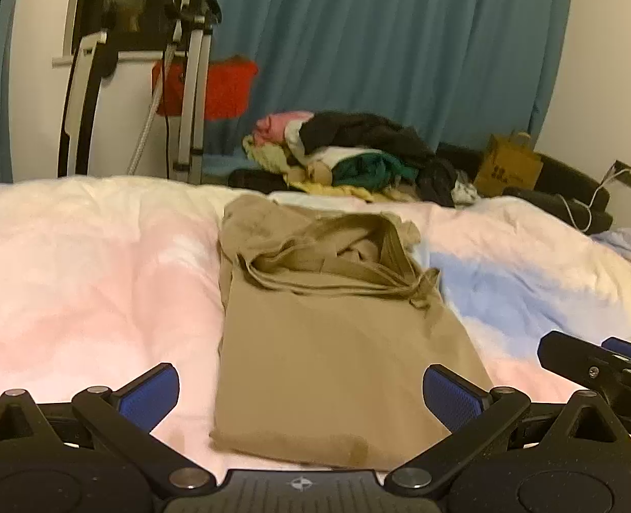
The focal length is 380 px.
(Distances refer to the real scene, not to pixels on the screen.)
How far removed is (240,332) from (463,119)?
178.0 cm

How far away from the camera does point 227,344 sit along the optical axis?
27.3 cm

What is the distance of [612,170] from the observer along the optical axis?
1.309 metres

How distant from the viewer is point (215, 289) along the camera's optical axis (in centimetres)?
34.7

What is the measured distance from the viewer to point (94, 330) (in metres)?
0.282

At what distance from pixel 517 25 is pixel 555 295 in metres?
1.717

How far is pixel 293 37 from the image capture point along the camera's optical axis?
1363mm

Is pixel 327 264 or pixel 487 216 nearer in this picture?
pixel 327 264

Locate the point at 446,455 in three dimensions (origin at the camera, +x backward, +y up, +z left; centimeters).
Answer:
(-6.3, -3.8, -2.6)

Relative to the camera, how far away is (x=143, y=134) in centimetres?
99.7

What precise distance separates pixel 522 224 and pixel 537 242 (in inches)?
2.53

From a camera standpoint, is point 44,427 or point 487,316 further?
point 487,316

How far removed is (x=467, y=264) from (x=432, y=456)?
1.738 feet

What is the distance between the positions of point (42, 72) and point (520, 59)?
93.17 inches

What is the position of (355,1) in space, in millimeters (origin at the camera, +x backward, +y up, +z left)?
(-1339, 1088, -180)

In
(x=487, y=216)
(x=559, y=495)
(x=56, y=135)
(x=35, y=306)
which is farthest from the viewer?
(x=56, y=135)

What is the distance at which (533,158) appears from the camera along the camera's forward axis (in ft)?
4.947

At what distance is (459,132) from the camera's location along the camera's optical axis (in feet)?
5.653

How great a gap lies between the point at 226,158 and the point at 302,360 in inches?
46.18

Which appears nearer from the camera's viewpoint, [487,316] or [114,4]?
[487,316]

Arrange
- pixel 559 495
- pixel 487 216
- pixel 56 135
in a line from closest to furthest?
pixel 559 495
pixel 487 216
pixel 56 135

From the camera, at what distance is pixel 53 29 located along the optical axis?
46.15 inches

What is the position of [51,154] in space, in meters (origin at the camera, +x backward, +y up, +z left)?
(-1.451, 0.513, 1.270)
